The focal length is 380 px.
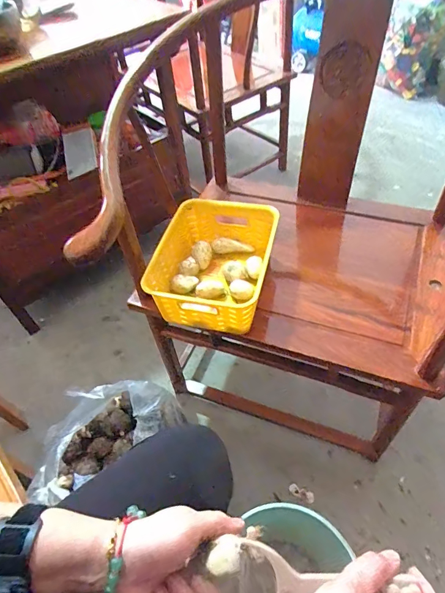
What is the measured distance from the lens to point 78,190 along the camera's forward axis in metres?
1.069

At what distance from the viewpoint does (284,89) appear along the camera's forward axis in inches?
53.46

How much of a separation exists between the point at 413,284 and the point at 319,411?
0.460m

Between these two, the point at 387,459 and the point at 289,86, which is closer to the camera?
the point at 387,459

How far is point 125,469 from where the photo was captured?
51.6 cm

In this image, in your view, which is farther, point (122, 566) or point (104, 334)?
point (104, 334)

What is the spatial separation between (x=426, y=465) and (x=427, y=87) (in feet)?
5.617

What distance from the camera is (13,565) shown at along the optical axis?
0.984 feet

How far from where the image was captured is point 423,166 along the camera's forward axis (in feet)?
4.957

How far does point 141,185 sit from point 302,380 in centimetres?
72.8

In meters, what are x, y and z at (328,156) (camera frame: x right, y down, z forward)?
(0.232, -0.305, 0.844)

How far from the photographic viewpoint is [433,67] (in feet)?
5.701

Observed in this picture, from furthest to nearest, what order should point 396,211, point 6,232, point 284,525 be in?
point 6,232 → point 396,211 → point 284,525

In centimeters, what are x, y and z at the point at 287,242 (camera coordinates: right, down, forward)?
(13.9, -11.3, 81.5)

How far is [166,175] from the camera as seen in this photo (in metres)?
1.211

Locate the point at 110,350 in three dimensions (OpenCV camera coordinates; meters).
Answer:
(-0.335, 0.163, 1.152)

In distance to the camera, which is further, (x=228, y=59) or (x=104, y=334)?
(x=228, y=59)

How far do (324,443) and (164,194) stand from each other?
843 millimetres

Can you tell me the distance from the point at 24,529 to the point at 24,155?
1.123 metres

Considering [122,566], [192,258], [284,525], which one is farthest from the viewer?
[192,258]

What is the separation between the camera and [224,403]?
38.85 inches

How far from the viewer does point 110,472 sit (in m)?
0.515

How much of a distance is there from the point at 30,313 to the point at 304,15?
5.889ft
